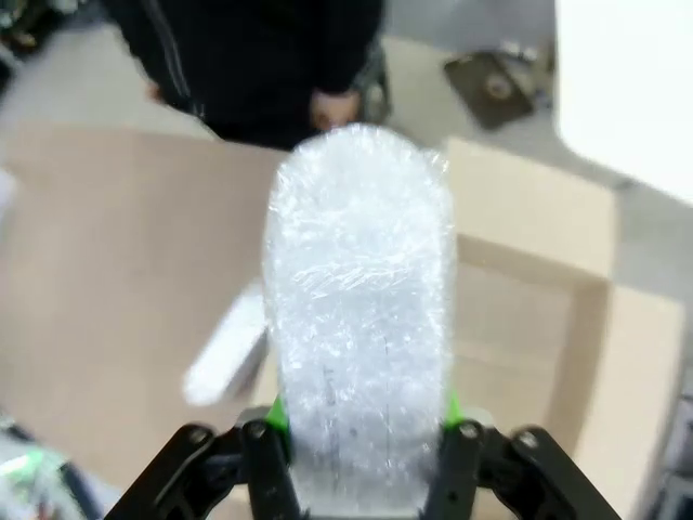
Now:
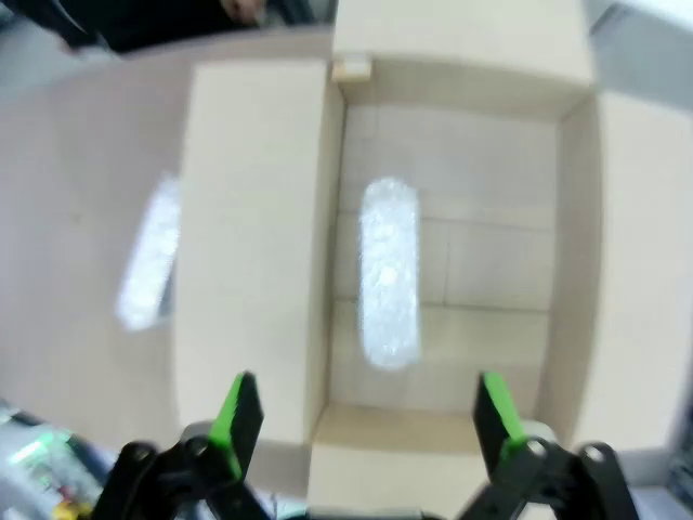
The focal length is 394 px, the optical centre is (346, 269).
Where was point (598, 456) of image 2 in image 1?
on the gripper
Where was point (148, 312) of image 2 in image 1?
[213, 392]
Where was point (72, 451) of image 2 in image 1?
[62, 475]
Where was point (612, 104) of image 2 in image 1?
[621, 294]
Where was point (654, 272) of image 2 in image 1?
[625, 422]
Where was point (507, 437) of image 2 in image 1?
on the gripper
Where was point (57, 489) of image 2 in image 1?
[35, 505]
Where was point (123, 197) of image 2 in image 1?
[193, 275]
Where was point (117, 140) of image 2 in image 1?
[195, 219]
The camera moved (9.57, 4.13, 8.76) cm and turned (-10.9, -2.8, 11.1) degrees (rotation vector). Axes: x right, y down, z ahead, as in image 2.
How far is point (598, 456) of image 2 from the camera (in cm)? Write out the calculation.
Same point in image 1: it moves with the camera, so can't triangulate
Depth ≈ 7.6 cm
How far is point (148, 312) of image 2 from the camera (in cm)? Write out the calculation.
Same point in image 1: (213, 392)
Lens distortion: too large to triangulate
Depth ≈ 37.5 cm
